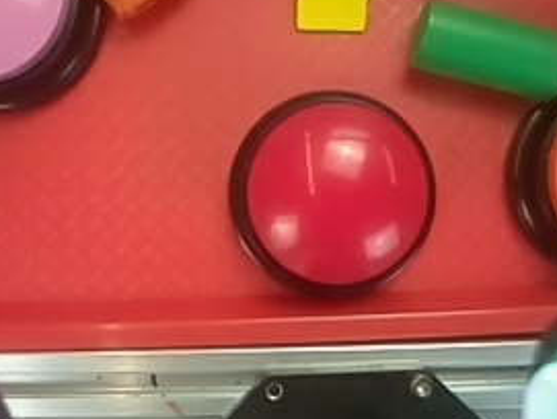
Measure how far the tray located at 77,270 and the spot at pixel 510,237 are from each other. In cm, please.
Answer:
Approximately 19.0 cm
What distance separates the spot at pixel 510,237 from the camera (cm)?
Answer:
Approximately 29.7 cm
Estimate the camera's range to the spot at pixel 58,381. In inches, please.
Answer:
Approximately 11.5 in
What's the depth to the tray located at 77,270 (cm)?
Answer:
Approximately 29.7 cm
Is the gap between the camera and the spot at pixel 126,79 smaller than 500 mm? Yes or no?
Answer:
Yes
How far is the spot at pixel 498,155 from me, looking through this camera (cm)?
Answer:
Approximately 29.7 cm
